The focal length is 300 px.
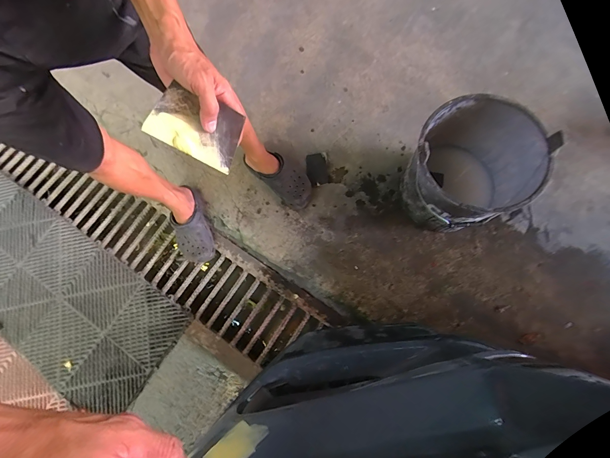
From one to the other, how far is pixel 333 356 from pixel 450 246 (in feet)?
1.733

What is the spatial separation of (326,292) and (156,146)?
0.816m

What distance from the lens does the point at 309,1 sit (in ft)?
4.260

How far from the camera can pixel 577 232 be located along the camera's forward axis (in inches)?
37.19

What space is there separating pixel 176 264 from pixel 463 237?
0.998m

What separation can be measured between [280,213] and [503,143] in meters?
0.679

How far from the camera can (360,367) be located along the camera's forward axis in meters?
0.658

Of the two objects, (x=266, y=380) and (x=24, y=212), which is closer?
(x=266, y=380)

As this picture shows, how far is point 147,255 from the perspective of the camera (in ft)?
3.746

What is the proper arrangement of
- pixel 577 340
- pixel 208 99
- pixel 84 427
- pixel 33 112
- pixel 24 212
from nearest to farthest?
1. pixel 84 427
2. pixel 208 99
3. pixel 33 112
4. pixel 577 340
5. pixel 24 212

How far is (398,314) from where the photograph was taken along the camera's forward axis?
932mm

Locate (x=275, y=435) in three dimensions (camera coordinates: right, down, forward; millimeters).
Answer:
(-35, 240, 351)

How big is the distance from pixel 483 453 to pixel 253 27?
151.1 cm

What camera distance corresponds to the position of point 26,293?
1.003 metres

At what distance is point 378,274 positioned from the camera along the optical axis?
3.136 ft

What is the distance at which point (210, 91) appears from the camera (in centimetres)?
38.6

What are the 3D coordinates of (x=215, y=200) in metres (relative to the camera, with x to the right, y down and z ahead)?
(-0.314, -0.099, 1.065)

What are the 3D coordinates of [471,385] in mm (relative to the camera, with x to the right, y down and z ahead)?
(210, 197, 380)

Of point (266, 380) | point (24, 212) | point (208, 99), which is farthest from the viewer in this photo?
point (24, 212)

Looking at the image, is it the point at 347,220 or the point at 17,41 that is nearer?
the point at 17,41

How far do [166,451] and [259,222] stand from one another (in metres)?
0.826

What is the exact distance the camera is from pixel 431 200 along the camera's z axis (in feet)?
2.590

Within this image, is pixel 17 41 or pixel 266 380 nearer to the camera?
pixel 17 41
